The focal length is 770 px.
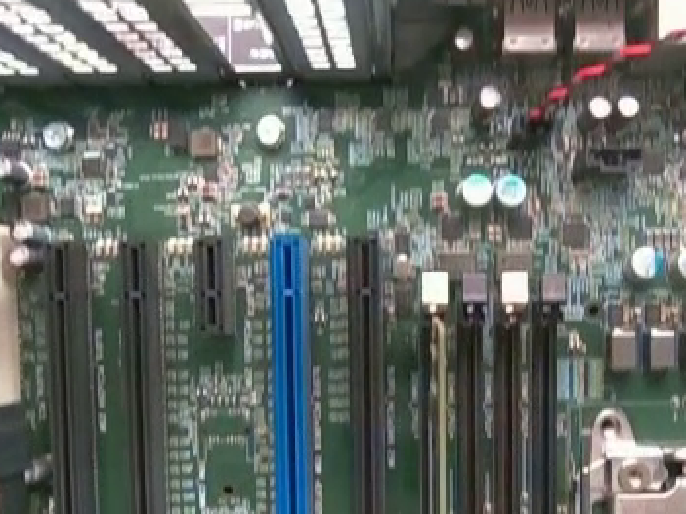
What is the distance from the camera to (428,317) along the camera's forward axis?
204mm

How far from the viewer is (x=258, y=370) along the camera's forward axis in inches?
8.49

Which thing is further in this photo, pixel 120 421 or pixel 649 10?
pixel 120 421

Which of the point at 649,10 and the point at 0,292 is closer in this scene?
the point at 649,10

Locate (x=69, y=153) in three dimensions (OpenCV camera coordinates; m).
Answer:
(-0.075, -0.028, 0.222)

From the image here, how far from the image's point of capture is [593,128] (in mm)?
208

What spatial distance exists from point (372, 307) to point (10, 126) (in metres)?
0.112

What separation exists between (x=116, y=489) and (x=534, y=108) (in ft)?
0.505

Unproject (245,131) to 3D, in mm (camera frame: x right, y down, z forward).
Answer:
(-27, -34, 219)

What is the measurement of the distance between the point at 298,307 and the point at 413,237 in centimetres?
3.7

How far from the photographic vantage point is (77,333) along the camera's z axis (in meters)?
0.216

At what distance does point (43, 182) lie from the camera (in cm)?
22.1

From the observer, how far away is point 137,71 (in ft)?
0.678

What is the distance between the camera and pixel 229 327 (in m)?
0.208

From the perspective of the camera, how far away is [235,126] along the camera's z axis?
0.219 m

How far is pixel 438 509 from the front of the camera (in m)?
0.208

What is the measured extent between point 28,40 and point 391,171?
9.4 centimetres

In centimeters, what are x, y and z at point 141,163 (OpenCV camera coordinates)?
(-5.5, -2.5, 22.0)

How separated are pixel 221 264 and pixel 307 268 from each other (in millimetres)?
23

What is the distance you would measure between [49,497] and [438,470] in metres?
0.111

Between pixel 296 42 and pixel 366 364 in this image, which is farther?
pixel 366 364
